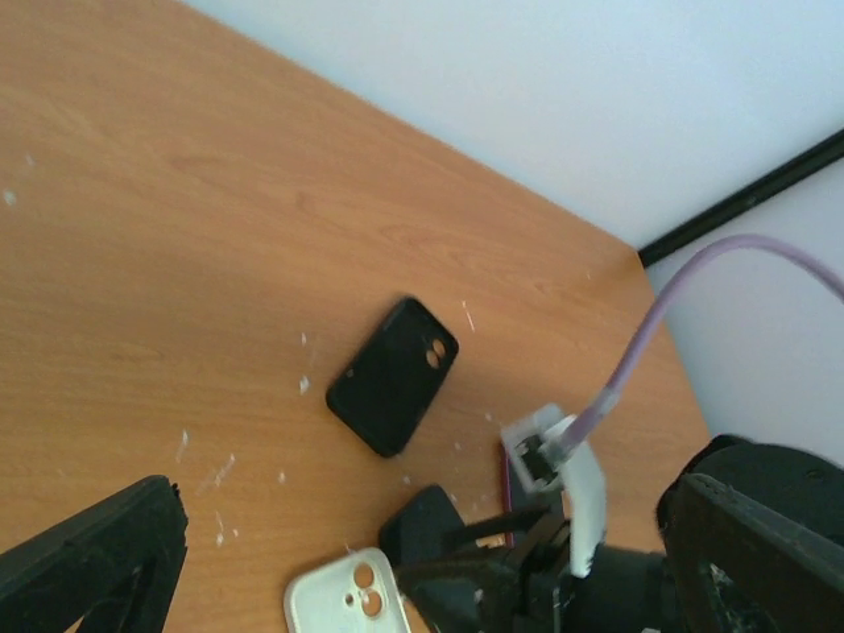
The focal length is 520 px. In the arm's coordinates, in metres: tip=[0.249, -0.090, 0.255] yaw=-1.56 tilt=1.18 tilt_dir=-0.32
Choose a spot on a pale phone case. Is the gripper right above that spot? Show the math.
Pale phone case: at (330, 599)
Going straight down, the gripper lands at: (117, 621)
Gap right in the image ≈ 0.117 m
Gap up in the image ≈ 0.020 m
Image right, in the arm's axes = (cos(yaw), sin(yaw)) = (cos(-1.56), sin(-1.56)) = (0.011, -1.000)
Image up, in the arm's axes = (-sin(yaw), cos(yaw)) = (1.000, 0.011)
Move = gap right · image right + gap up · image up = 0.117 · (0.011, -1.000) + 0.020 · (1.000, 0.011) = (0.021, -0.117) m
Goal = tip + move = (0.249, -0.090) + (0.021, -0.117) = (0.270, -0.207) m
Distance to move = √(0.021² + (-0.117)²) = 0.119 m
Lined up (within 0.02 m)? 0.119 ≥ 0.02, so no
